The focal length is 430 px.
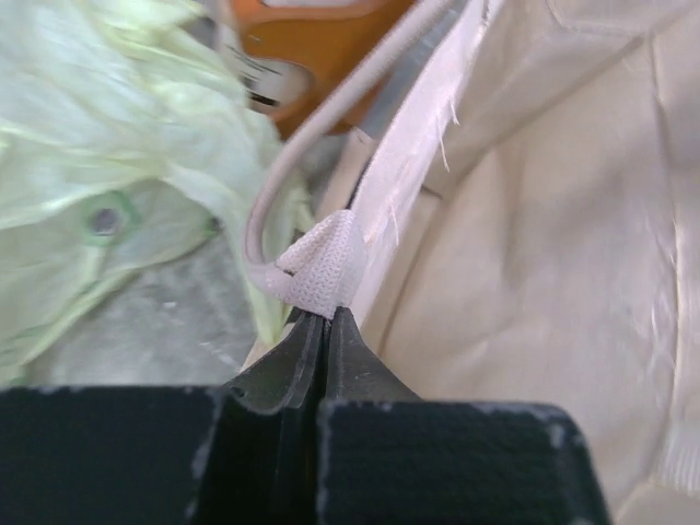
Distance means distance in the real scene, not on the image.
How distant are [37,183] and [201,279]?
0.166 meters

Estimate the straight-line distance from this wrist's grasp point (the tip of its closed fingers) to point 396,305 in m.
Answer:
0.246

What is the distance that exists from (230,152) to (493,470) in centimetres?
36.0

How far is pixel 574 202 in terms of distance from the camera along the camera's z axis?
1.111ft

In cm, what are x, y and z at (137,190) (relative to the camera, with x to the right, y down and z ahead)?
(-15.9, -5.6, 32.1)

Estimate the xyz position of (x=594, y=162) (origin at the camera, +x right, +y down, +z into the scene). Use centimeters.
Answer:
(18.6, -7.8, 32.1)

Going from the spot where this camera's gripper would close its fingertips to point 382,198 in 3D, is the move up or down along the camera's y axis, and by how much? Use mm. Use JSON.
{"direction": "up", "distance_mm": 43}

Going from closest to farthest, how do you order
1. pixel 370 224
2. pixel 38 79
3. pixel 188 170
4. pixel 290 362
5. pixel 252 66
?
pixel 290 362 → pixel 370 224 → pixel 38 79 → pixel 188 170 → pixel 252 66

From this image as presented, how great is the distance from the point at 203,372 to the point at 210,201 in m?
0.152

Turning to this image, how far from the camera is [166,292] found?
389 mm

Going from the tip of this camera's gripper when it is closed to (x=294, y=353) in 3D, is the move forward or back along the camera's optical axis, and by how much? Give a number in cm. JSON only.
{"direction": "back", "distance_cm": 5.0}

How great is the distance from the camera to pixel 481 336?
36.3 cm

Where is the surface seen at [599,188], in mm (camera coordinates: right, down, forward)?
(192, -58, 324)

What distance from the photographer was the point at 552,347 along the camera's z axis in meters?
0.322

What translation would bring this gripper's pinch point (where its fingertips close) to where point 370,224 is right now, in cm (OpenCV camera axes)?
(1.4, -3.3, 1.3)

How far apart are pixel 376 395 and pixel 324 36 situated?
1.045 ft

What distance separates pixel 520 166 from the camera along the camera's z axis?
1.197ft

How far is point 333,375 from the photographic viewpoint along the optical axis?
0.285ft

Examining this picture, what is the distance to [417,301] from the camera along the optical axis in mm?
388

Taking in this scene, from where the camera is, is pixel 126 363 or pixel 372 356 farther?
pixel 126 363

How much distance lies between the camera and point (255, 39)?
0.306 metres

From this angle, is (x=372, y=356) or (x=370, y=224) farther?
(x=370, y=224)

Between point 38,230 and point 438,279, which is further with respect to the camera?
point 438,279

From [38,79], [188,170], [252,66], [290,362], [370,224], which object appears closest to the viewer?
[290,362]

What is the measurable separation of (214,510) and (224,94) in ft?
1.208

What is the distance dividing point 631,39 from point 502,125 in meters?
0.099

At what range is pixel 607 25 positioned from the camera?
248mm
